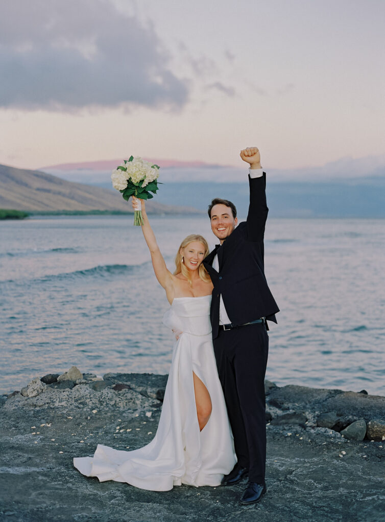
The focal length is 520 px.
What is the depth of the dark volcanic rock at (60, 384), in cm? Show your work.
Edge pixels: (46, 385), (74, 385)
True span ~ 38.4 cm
Apparent span = 74 - 46 = 28 px
Depth = focal length * true span / apparent span = 520 * 38.4 / 28 = 713.1 cm
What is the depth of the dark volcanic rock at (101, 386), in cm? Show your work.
Edge pixels: (89, 384), (110, 384)
True span ~ 29.1 cm
Apparent span = 110 - 89 = 21 px
Depth = focal length * true span / apparent span = 520 * 29.1 / 21 = 720.6 cm
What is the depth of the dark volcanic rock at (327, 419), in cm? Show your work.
Edge pixels: (316, 420), (338, 420)
True span ~ 26.2 cm
Apparent span = 338 - 316 = 22 px
Depth = focal length * true span / apparent span = 520 * 26.2 / 22 = 619.3 cm
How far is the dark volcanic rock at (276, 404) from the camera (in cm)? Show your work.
Edge pixels: (267, 400), (289, 408)
True span ~ 31.8 cm
Apparent span = sqrt((289 - 267)**2 + (408 - 400)**2) = 23 px
Depth = focal length * true span / apparent span = 520 * 31.8 / 23 = 719.0 cm
